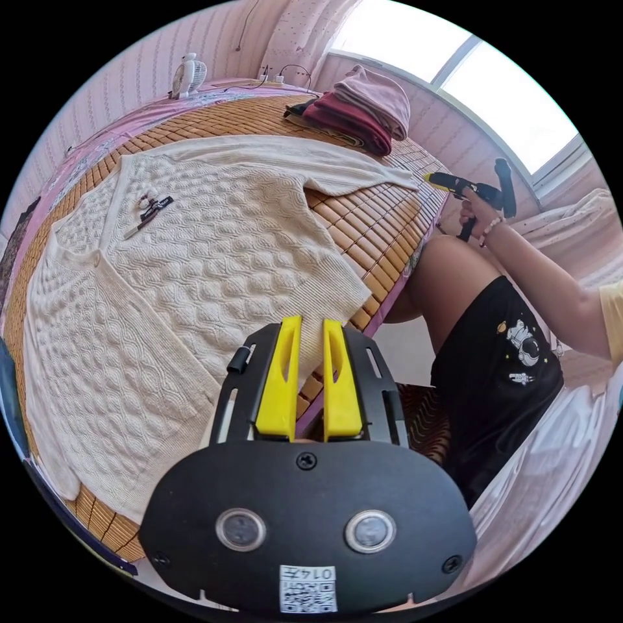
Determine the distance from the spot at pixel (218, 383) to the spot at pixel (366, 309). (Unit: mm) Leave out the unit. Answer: 202
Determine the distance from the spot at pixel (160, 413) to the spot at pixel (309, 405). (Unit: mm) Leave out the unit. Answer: 166
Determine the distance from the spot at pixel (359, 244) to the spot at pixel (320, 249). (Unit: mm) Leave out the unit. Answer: 81
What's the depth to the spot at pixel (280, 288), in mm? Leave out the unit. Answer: 205
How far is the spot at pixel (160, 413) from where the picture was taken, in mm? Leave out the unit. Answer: 135
